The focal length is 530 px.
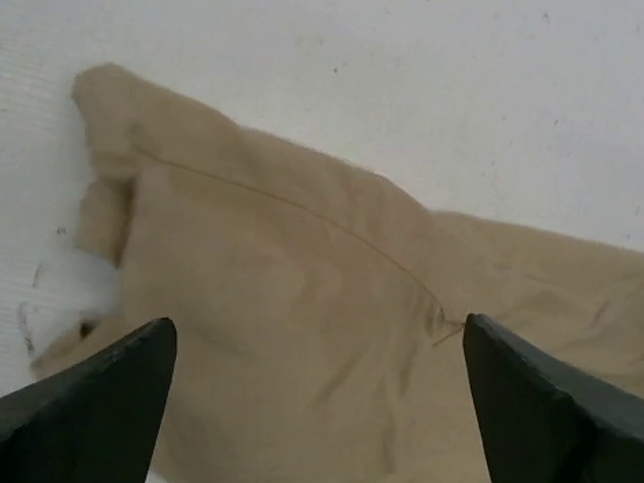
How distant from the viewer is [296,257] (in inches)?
11.70

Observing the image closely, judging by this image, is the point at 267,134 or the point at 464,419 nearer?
the point at 267,134

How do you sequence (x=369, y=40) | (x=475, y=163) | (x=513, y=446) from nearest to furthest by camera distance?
(x=513, y=446), (x=369, y=40), (x=475, y=163)

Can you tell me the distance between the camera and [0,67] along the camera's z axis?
245 mm

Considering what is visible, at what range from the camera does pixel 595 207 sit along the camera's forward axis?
14.55 inches

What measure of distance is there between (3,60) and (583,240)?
359mm

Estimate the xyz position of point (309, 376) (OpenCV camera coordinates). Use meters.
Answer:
(-0.007, 0.077, 0.304)

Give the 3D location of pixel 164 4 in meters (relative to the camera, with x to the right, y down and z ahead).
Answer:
(-0.078, -0.117, 0.266)

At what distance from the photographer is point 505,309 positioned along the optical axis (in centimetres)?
34.6

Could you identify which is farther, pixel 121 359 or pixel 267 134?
pixel 267 134

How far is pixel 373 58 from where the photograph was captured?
12.01 inches

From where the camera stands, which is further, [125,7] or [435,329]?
[435,329]

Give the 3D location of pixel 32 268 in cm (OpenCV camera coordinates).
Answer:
(-13.5, 1.3, 25.5)

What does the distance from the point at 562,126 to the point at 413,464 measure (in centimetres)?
24.5

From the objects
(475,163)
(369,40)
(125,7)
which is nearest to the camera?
(125,7)

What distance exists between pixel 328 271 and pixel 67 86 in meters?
0.161

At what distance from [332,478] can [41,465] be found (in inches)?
10.12

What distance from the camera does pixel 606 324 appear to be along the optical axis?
378mm

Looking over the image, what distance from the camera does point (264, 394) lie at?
0.296m

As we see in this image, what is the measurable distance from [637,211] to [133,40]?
14.12 inches

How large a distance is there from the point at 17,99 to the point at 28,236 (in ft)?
0.206

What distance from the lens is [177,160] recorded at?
273 millimetres

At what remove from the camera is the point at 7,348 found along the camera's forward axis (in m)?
0.254
